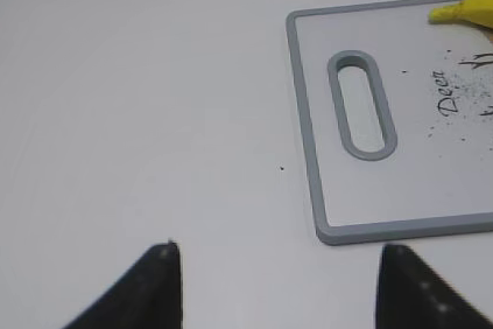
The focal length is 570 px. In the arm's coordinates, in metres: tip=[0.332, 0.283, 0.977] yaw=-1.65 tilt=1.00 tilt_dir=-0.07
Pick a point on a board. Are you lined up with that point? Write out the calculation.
Board: pixel (452, 216)
Going straight down, the gripper lands: below the image
Gap right in the image ≈ 0.113 m
Gap up in the image ≈ 0.135 m
Image right, in the arm's axes = (cos(yaw), sin(yaw)) = (cos(-1.65), sin(-1.65)) = (-0.079, -0.997)
Image up, in the arm's axes = (-sin(yaw), cos(yaw)) = (0.997, -0.079)
Move = gap right · image right + gap up · image up = 0.113 · (-0.079, -0.997) + 0.135 · (0.997, -0.079) = (0.126, -0.123) m
Target = tip + move = (0.332, 0.283) + (0.126, -0.123) = (0.458, 0.160) m
Distance to move = √(0.126² + (-0.123)²) = 0.176 m
Lined up (within 0.02 m)? 0.176 ≥ 0.02, so no
